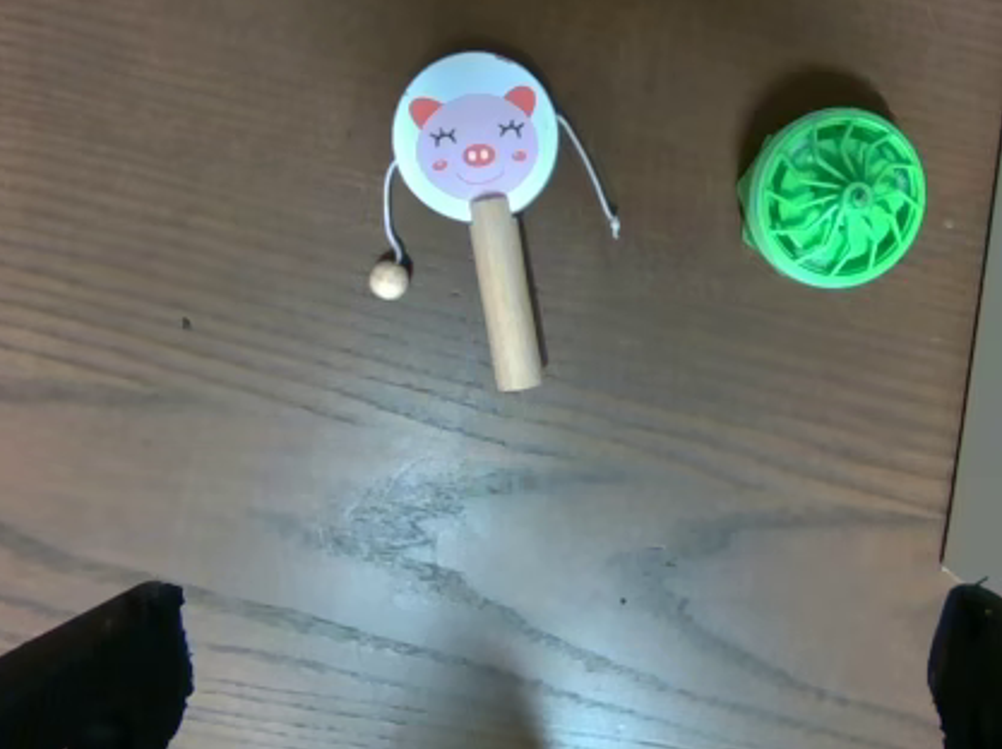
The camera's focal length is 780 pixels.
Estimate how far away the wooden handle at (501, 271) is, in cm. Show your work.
Actual size ≈ 6.0 cm
Edge pixels: (488, 195), (521, 389)
Apparent size = √((521 - 488)² + (389 - 195)²) = 197 px
Distance from the camera = focal length · actual size / apparent size = 780 · 6.0 / 197 = 23.8 cm
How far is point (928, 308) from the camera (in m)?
0.26
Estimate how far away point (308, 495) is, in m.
0.26
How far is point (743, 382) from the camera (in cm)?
25.9
